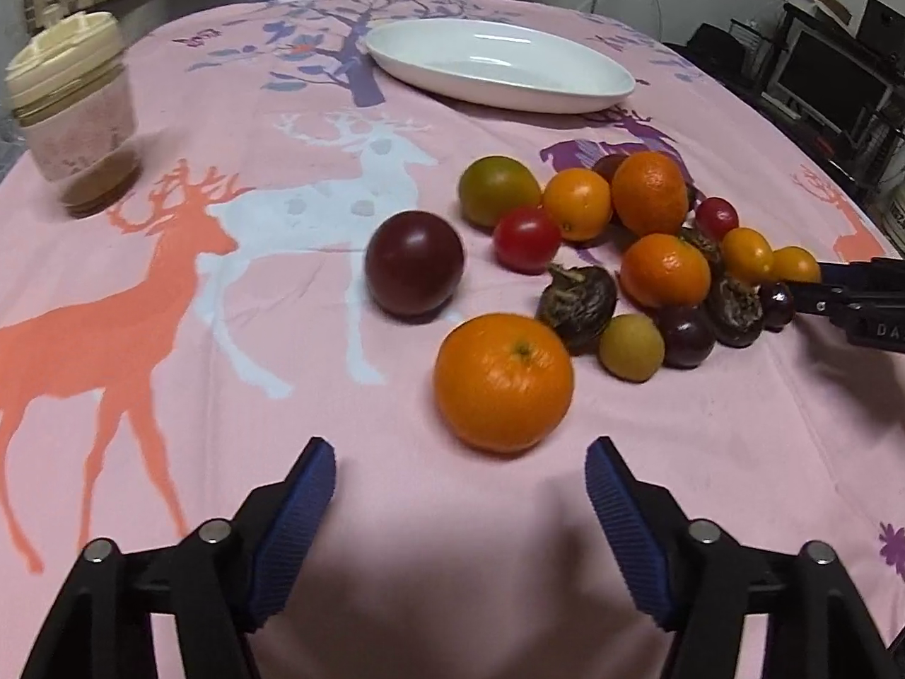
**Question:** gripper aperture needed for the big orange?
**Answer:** 0.044 meters

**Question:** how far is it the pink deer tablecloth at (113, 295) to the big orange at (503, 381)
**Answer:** 0.185 meters

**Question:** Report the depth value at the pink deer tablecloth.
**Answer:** 0.159 meters

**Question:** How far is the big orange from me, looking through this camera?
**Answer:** 0.123 meters

